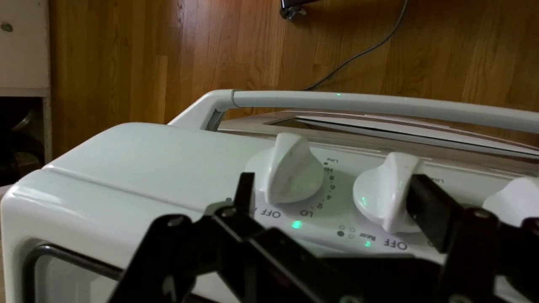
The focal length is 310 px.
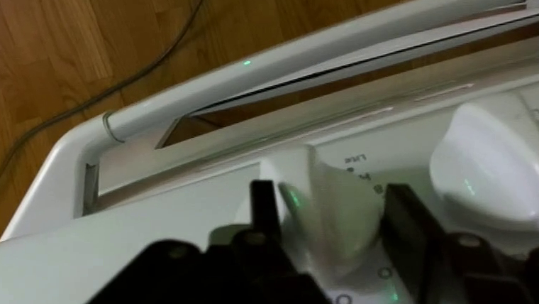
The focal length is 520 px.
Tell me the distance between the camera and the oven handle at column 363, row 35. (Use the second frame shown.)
Seen from the camera, the oven handle at column 363, row 35 lies at a depth of 26.1cm.

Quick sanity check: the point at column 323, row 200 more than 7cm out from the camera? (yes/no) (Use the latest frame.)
Yes

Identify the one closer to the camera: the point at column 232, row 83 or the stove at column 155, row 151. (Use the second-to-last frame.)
Between the point at column 232, row 83 and the stove at column 155, row 151, the one more in the foreground is the stove at column 155, row 151.

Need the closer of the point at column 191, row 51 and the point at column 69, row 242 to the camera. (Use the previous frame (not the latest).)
Between the point at column 191, row 51 and the point at column 69, row 242, the one that comes first in depth is the point at column 69, row 242.

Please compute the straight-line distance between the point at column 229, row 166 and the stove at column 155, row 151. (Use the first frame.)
The vector from the point at column 229, row 166 to the stove at column 155, row 151 has a length of 6.3cm.

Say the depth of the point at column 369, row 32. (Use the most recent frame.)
The camera is separated from the point at column 369, row 32 by 26.1cm.

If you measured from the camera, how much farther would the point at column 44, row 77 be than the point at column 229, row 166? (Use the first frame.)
Relative to the point at column 229, row 166, the point at column 44, row 77 is further back by 118.8cm.

